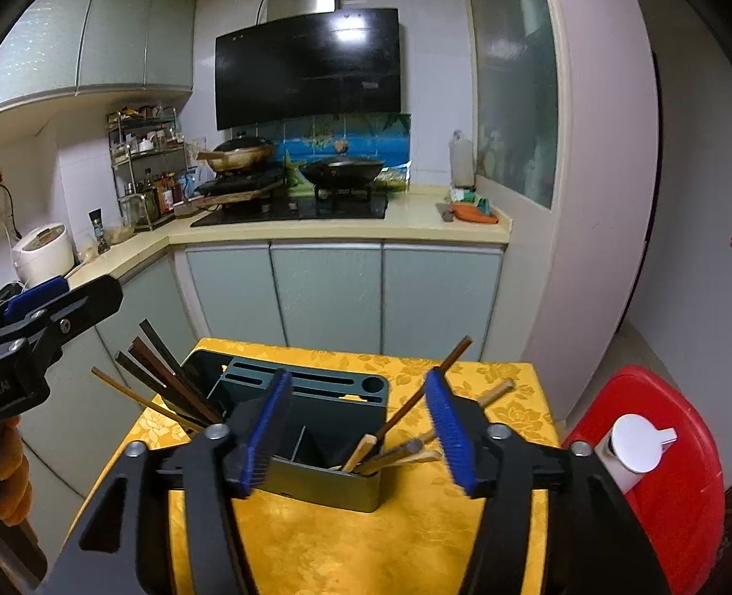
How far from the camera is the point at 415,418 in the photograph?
0.397 metres

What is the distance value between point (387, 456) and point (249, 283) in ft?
3.016

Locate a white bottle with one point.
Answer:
(634,449)

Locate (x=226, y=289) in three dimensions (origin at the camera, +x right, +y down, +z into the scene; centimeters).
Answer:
(-52.2, -3.0, 102.2)

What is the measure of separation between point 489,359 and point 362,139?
1.077 m

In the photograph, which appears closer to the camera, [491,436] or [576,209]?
[491,436]

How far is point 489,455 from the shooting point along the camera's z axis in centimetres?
6.5

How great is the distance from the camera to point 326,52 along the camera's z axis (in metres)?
0.910

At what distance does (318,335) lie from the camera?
3.551 ft

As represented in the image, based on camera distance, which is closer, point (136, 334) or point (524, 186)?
point (524, 186)

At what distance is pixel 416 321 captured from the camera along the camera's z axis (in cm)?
101.1

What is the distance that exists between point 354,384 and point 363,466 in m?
0.072

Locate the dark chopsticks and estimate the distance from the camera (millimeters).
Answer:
(169, 381), 181 millimeters

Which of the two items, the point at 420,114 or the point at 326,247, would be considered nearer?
the point at 326,247

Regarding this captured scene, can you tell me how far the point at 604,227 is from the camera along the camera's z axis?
50.9cm

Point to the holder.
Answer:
[323, 487]

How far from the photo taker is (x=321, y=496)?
262mm

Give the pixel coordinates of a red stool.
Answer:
(678, 506)

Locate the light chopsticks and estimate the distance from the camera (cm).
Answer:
(395, 456), 18.9 cm

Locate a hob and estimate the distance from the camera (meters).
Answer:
(304, 209), 1.034 meters

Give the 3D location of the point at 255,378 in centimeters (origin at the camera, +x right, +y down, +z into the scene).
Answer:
(-10.0, 7.4, 24.9)

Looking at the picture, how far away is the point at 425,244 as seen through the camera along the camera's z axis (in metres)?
0.870

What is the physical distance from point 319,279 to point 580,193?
2.609 feet
